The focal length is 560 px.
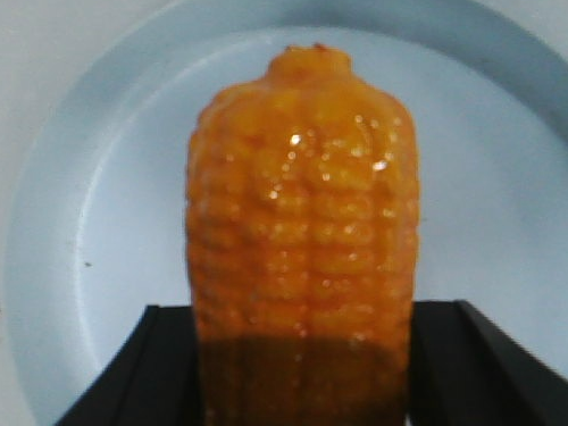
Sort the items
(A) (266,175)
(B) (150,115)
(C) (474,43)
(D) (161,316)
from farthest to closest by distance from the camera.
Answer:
(B) (150,115)
(C) (474,43)
(D) (161,316)
(A) (266,175)

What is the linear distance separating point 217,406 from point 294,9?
0.10 meters

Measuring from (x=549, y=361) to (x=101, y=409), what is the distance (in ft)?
0.44

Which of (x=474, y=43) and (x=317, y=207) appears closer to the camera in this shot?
(x=317, y=207)

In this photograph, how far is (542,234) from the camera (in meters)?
0.16

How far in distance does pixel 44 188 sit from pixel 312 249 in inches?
4.68

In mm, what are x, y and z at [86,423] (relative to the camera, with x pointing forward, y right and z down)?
(81, -28, 29)

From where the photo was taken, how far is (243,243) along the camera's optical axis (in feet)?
0.29

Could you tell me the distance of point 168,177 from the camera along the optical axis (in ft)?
0.58

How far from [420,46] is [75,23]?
0.11m

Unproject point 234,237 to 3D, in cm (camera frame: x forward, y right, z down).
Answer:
(8.8, -0.8, 0.4)

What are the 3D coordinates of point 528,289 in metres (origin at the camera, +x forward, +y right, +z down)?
(0.163, 0.071, 0.022)

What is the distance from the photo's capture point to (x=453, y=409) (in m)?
0.08

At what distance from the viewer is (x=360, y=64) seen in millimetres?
160

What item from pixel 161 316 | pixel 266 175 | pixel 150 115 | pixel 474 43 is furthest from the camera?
pixel 150 115

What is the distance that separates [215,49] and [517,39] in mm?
83

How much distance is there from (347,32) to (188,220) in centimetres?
8.8

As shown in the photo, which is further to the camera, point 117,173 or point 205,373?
point 117,173

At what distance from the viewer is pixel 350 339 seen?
0.09 m

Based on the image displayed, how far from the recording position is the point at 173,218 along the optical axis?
0.18 metres

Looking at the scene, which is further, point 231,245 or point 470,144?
point 470,144

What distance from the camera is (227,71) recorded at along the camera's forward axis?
0.546 feet

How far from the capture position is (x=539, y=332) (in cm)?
16.5
